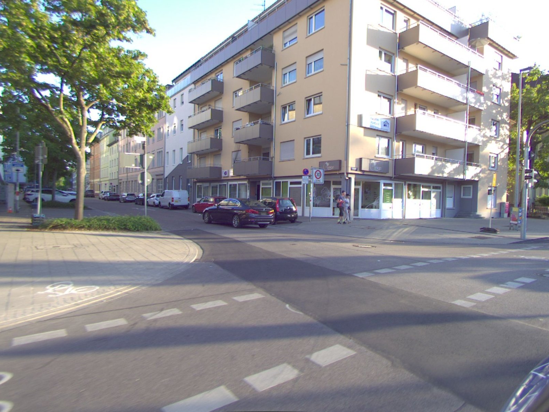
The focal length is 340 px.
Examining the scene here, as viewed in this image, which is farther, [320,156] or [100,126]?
[320,156]

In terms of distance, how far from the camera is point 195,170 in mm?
36164

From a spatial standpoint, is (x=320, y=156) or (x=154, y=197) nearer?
(x=320, y=156)

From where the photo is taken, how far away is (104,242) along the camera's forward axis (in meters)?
10.4

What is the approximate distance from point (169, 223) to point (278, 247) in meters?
9.16

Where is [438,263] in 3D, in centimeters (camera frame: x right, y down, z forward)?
(385, 131, 809)

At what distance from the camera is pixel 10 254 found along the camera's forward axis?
25.9 ft

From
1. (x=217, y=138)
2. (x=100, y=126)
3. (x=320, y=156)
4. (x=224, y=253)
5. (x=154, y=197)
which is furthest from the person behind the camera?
(x=154, y=197)

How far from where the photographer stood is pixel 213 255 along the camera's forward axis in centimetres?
923

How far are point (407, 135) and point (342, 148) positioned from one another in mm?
6080

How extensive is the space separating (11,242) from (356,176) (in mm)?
19165

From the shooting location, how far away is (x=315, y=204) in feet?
77.9

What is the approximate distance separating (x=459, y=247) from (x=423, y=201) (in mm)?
15118

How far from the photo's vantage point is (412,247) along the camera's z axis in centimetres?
1102

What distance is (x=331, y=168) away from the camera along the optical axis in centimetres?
2158

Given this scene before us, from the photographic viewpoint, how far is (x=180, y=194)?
3314 centimetres

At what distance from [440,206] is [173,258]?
24089 millimetres

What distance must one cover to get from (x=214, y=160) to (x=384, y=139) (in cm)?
1863

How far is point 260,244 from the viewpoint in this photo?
437 inches

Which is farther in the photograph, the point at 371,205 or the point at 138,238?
the point at 371,205

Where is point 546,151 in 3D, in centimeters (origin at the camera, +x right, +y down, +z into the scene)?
(2546, -491, 3236)

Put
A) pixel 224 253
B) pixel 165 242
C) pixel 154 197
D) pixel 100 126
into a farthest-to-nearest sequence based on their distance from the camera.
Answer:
pixel 154 197 → pixel 100 126 → pixel 165 242 → pixel 224 253

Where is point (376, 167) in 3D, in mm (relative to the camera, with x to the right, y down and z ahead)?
(6510, -2410, 21903)
